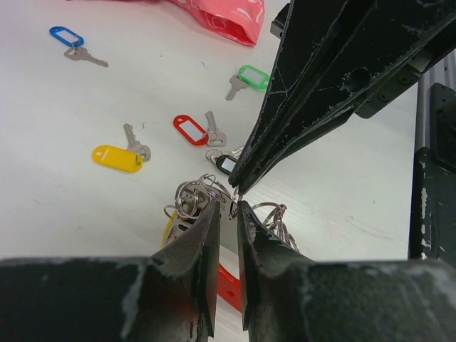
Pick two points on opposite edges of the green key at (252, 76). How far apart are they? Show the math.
Actual size ~ 2.6 cm
Opposite edges: (249, 85), (257, 68)
Apparent size = sqrt((257 - 249)**2 + (85 - 68)**2) = 19 px
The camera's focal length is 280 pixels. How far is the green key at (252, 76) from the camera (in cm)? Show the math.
Depth = focal length * actual size / apparent size = 280 * 2.6 / 19 = 38.3 cm
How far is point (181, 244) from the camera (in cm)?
8.9
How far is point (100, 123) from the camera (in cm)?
28.8
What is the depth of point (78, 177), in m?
0.25
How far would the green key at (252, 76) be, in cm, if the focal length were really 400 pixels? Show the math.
Depth = focal length * actual size / apparent size = 400 * 2.6 / 19 = 54.7 cm
